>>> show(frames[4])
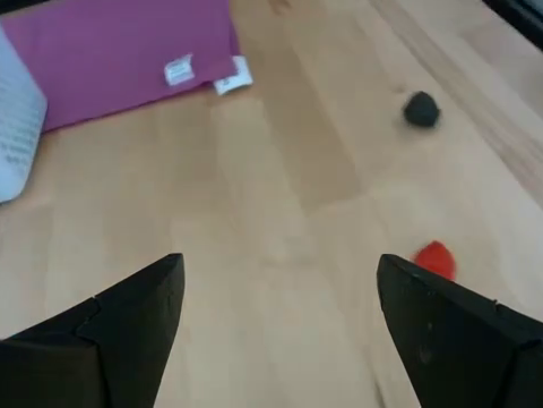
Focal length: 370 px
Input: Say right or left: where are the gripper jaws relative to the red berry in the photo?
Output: left
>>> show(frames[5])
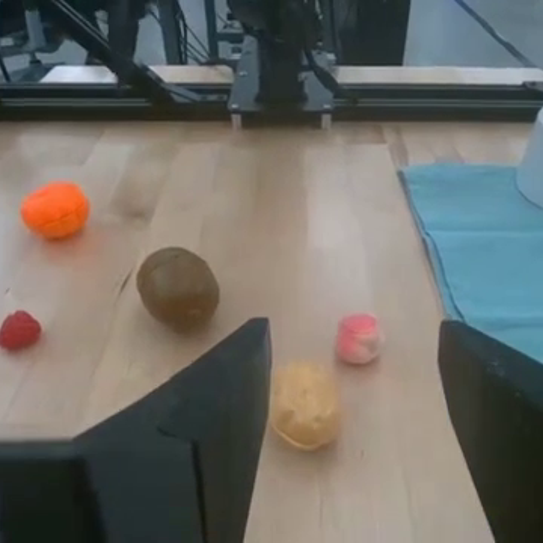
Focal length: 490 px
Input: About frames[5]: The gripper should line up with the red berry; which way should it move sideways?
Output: left
